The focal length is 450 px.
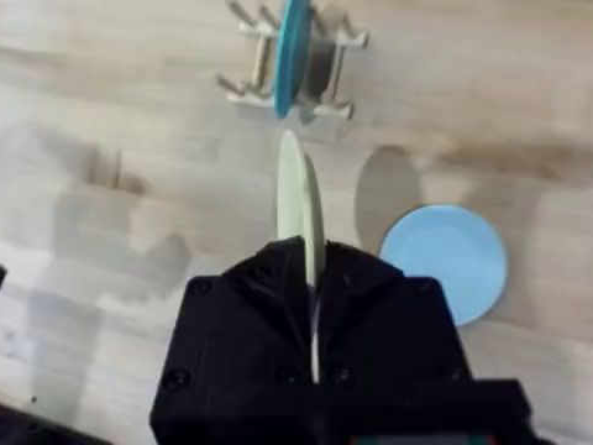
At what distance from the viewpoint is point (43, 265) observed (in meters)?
0.546

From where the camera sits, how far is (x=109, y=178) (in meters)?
0.516

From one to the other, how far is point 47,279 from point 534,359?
21.04 inches

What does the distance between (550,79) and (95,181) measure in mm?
478

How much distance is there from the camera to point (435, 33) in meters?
0.415

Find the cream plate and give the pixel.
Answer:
[297,204]

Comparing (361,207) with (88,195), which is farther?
(88,195)

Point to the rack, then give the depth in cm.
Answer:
[240,87], 46.9 cm

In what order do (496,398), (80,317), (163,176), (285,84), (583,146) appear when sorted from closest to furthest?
1. (496,398)
2. (285,84)
3. (583,146)
4. (163,176)
5. (80,317)

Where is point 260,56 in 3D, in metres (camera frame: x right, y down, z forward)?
(-0.036, -0.167, 0.452)

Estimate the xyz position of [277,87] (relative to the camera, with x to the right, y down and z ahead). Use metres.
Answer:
(-0.015, -0.104, 0.347)

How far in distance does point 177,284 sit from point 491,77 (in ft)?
1.248

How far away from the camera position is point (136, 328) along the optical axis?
51.7cm

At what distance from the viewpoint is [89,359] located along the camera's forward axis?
53.6cm

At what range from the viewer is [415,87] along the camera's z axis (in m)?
0.423

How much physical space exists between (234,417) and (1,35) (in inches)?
24.34

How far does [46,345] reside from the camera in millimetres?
550

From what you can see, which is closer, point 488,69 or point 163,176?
point 488,69

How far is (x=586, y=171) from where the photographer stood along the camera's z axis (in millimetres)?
390
